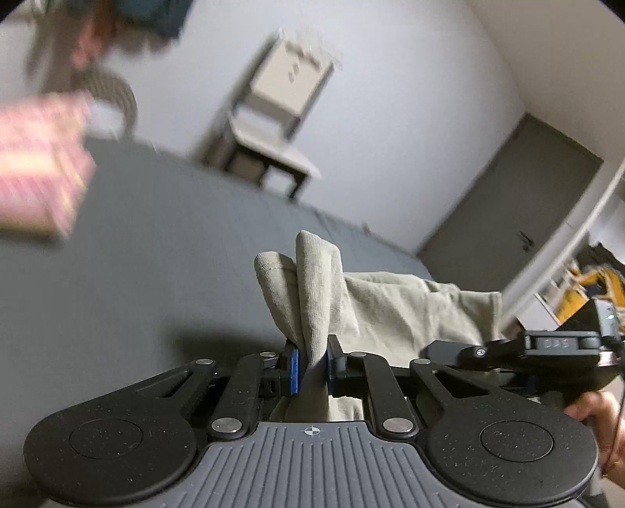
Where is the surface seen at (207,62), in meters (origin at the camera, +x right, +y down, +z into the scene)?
(-0.522, -1.073, 1.172)

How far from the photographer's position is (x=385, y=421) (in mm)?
61

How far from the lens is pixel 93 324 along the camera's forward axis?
0.613 feet

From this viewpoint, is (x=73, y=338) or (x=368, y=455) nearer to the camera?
(x=368, y=455)

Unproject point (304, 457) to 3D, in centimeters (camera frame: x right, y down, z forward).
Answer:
(-0.1, 3.9, 5.2)

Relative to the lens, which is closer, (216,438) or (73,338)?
(216,438)

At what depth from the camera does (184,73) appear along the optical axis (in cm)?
117.2

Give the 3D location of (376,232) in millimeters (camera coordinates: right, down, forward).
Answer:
(592, -318, 2482)

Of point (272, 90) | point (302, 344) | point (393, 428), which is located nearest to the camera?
point (393, 428)

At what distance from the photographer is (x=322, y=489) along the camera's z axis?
4.3cm

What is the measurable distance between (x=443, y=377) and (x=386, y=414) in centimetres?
3.0

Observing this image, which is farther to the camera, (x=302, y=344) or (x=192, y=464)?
(x=302, y=344)

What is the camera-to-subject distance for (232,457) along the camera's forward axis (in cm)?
5.0

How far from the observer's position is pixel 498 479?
37 mm

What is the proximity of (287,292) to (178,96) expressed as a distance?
1600 millimetres

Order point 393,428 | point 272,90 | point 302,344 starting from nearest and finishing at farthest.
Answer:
point 393,428, point 302,344, point 272,90

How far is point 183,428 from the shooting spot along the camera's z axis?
0.056m

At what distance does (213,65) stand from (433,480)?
1677mm

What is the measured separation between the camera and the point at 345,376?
10.0 cm

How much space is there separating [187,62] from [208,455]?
165.7 centimetres

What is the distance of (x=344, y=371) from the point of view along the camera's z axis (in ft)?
0.334
